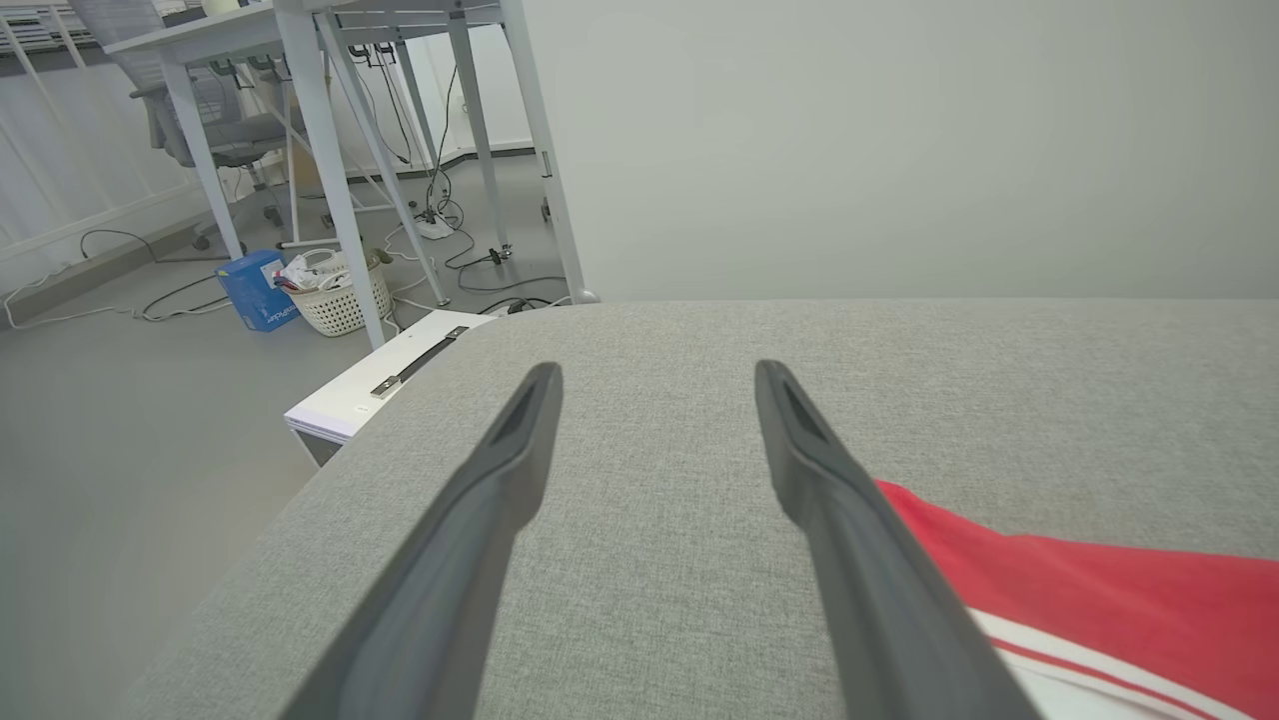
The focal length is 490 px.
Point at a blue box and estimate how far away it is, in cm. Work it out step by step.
Location: (264, 303)
Edges: (244, 256), (277, 327)
Size in pixels = √((277 − 244)² + (327 − 256)²) = 78 px
Actual size ≈ 22.6 cm
Depth = focal length × actual size / size in pixels = 490 × 22.6 / 78 = 142.0 cm
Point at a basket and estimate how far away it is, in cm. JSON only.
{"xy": [326, 306], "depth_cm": 132.0}
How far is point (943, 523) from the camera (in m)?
0.211
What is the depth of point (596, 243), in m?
0.732
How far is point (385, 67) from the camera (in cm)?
225.2
